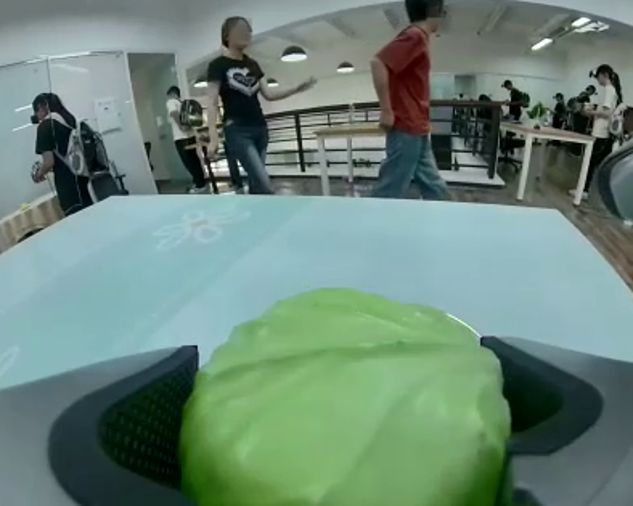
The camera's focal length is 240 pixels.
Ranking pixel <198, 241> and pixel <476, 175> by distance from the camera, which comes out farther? pixel <476, 175>
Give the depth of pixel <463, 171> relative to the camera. 2.64 metres
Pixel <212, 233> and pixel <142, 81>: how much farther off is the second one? 2.54 metres
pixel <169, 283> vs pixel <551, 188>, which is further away pixel <551, 188>
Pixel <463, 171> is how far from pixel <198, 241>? 3.23 metres
